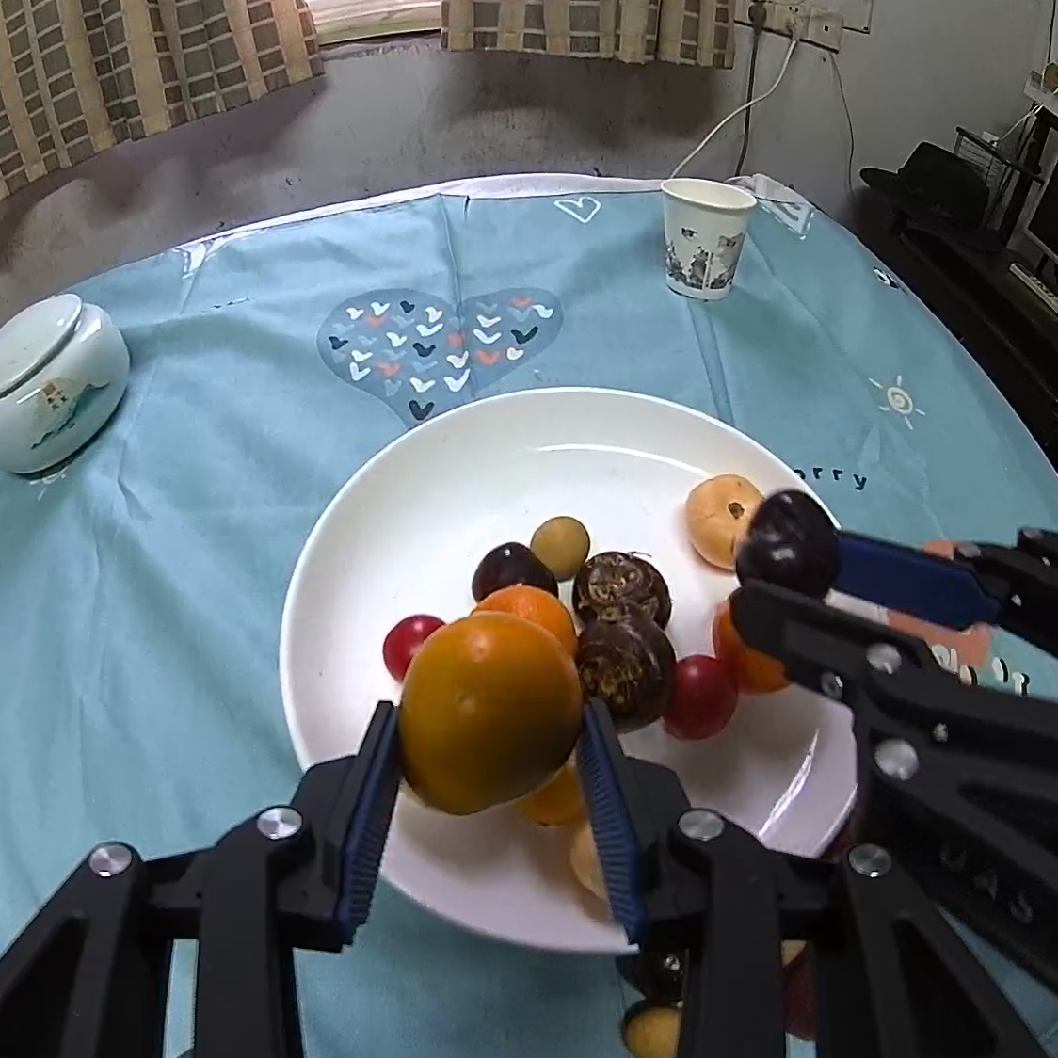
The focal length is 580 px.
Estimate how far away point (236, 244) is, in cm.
44.7
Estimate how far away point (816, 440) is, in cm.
30.7
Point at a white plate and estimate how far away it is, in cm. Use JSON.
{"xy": [469, 481], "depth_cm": 28.0}
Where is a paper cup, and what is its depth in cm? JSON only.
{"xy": [704, 214], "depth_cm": 32.4}
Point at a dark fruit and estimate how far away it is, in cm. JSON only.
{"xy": [616, 584], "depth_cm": 23.3}
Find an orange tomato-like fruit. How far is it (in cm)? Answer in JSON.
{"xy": [489, 707], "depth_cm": 10.2}
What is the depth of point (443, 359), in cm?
35.4
